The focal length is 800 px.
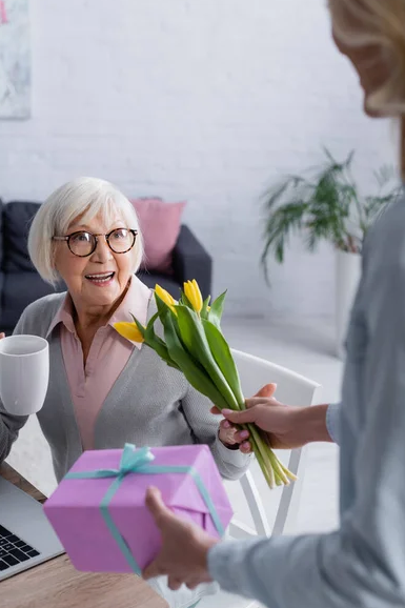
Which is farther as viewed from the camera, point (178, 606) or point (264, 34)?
point (264, 34)

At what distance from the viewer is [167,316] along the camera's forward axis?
142cm

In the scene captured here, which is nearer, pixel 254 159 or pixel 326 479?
pixel 326 479

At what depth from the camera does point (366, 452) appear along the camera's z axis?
2.49 ft

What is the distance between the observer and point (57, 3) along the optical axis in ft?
14.4

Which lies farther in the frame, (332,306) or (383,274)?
(332,306)

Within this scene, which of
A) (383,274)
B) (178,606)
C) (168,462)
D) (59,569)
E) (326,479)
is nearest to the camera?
(383,274)

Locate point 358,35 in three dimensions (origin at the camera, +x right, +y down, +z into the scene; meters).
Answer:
(0.16, -0.27, 0.82)

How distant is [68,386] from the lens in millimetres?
1774

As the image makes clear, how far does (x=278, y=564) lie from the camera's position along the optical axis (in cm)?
81

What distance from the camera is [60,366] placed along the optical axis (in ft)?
5.89

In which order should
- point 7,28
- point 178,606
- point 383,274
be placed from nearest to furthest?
point 383,274 → point 178,606 → point 7,28

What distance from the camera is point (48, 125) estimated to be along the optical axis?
456cm

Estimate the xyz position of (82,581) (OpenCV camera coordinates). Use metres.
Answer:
(-0.19, 0.44, 1.27)

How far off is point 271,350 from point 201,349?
3.11 meters

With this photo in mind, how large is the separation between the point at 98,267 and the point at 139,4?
10.2 ft

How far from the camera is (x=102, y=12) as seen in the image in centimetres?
444

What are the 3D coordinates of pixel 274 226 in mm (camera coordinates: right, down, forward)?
(395, -427, 4445)

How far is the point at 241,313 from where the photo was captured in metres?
5.01

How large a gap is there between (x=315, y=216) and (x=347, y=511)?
3758mm

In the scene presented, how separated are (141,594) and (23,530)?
0.27 meters

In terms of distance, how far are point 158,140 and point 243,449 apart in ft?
11.5

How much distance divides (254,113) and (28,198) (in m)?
1.40
